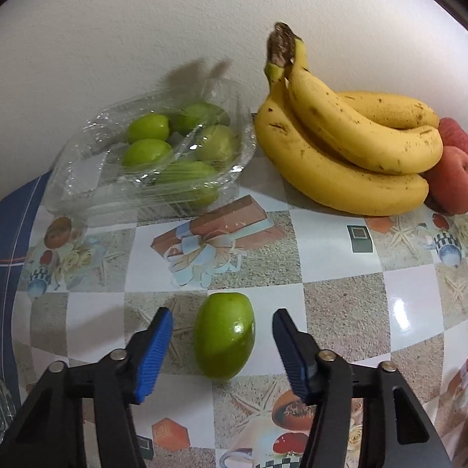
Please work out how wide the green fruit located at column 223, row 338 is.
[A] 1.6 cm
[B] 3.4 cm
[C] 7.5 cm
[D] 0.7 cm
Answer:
[B] 3.4 cm
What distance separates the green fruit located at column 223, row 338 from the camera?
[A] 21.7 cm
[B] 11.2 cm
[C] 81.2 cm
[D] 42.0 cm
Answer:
[B] 11.2 cm
